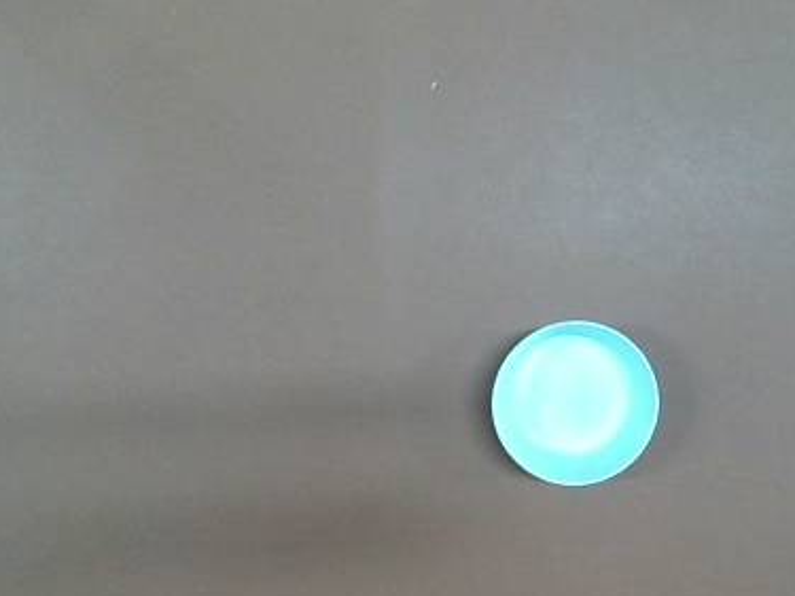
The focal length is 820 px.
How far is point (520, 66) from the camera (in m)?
0.600
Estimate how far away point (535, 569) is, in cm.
66.2
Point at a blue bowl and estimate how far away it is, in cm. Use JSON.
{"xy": [575, 389], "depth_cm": 62.5}
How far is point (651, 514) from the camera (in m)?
0.652
